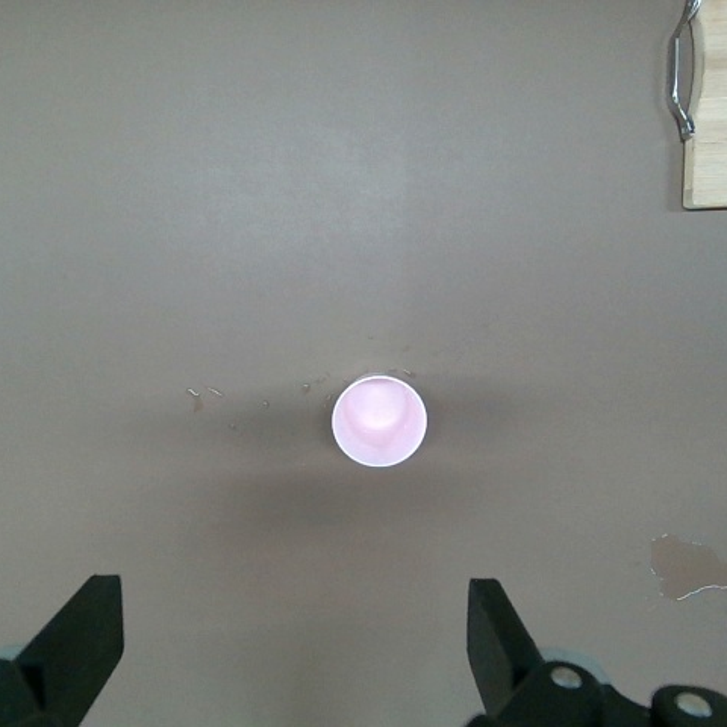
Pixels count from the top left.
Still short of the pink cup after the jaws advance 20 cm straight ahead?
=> Yes.
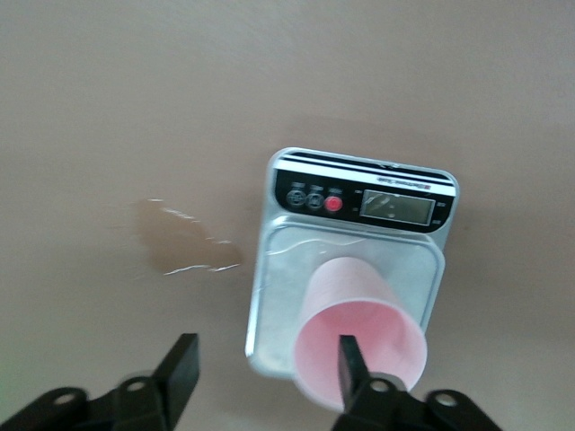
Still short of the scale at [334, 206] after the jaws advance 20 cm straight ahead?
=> No.
